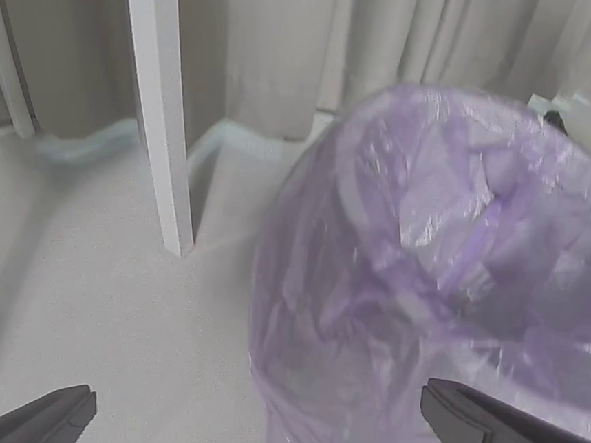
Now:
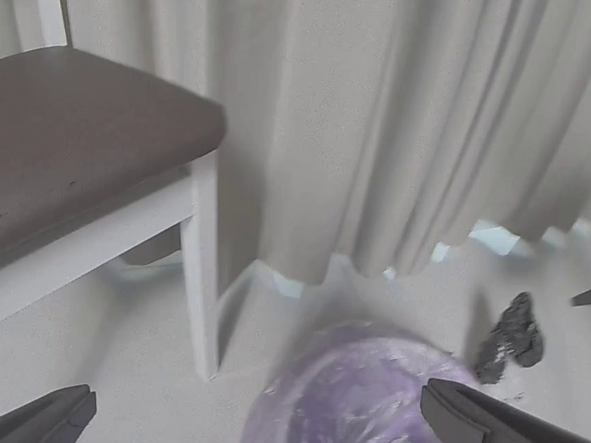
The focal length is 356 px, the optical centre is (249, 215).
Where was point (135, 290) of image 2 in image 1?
[74, 170]
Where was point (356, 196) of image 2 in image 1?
[337, 28]
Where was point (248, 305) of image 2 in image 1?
[220, 169]
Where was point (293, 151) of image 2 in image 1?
out of view
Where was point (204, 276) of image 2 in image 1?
[164, 20]
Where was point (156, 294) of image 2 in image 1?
[102, 169]
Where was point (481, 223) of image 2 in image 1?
[466, 84]
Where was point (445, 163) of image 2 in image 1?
out of view
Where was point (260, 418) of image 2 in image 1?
[285, 218]
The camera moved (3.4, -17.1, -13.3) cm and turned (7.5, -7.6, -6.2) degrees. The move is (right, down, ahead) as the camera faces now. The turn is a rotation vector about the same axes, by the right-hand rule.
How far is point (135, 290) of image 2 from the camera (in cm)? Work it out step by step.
Same point in image 1: (74, 170)
Lens distortion: too large to triangulate
Depth by eye: about 66.9 cm
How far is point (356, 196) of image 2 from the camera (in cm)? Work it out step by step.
Same point in image 1: (337, 28)
Lens distortion: too large to triangulate
Depth by eye: about 65.7 cm
